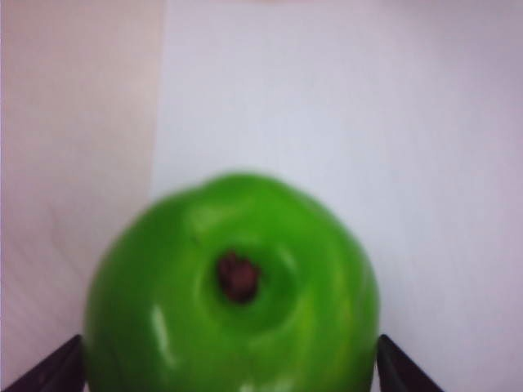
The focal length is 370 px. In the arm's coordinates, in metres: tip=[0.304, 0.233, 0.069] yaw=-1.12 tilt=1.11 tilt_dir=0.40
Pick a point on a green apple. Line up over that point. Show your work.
Green apple: pixel (232, 303)
Going straight down, the gripper lands at: (231, 339)
Gap right in the image: about -0.001 m
Gap up in the image: about 0.003 m
Image right, in the arm's axes = (cos(yaw), sin(yaw)) = (cos(-1.12), sin(-1.12)) = (0.436, -0.900)
Image up, in the arm's axes = (-sin(yaw), cos(yaw)) = (0.900, 0.436)
Move = gap right * image right + gap up * image up = -0.001 * (0.436, -0.900) + 0.003 * (0.900, 0.436) = (0.002, 0.002) m
Target = tip + move = (0.304, 0.233) + (0.002, 0.002) = (0.306, 0.235) m
Length of the move = sqrt(0.002^2 + 0.002^2) = 0.003 m
Lined up to begin with (within 0.02 m)? 0.003 < 0.02, so yes
